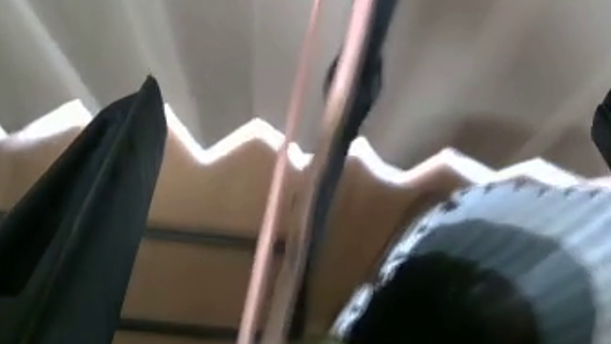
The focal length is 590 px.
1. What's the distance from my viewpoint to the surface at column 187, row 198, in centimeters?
106.1
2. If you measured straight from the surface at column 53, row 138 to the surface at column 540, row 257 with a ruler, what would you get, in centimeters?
83.4
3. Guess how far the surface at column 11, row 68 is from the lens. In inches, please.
36.7
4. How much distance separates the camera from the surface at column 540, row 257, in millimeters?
844
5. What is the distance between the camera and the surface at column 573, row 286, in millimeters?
822
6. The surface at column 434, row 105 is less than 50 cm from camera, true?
No
